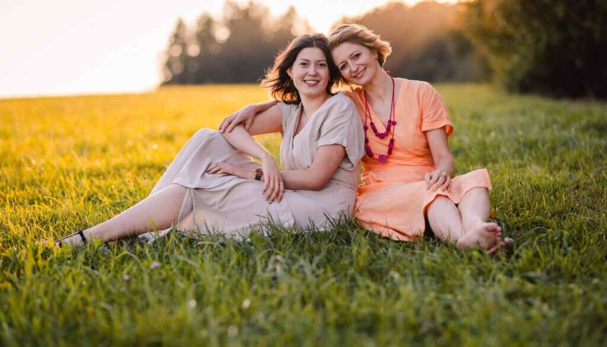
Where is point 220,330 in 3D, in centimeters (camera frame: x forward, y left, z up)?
(199, 35, -65)

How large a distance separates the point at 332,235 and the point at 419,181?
0.73m

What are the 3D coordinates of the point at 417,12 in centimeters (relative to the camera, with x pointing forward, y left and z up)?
(5153, -1225, 1725)

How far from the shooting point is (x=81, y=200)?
4.27m

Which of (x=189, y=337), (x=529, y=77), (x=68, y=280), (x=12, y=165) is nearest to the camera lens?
(x=189, y=337)

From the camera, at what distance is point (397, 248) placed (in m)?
3.06

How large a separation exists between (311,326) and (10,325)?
1.37 meters

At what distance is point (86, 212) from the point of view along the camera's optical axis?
13.0 ft

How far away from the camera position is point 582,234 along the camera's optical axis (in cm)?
291

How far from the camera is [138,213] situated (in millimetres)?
3195

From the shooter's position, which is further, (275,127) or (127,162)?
(127,162)

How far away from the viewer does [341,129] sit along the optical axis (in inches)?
130

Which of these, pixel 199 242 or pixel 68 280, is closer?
pixel 68 280

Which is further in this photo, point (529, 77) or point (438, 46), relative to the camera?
point (438, 46)

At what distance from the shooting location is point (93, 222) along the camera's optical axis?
3746 millimetres

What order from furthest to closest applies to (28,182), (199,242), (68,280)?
(28,182) → (199,242) → (68,280)

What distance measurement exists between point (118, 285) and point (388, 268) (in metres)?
1.43

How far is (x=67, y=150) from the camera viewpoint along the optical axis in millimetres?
7039

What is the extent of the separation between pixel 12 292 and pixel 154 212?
1004 millimetres

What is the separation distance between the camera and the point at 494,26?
17594 mm

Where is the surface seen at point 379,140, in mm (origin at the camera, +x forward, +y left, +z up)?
(3592, -566, 248)

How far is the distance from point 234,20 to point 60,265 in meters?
64.2

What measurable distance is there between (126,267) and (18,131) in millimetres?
7928
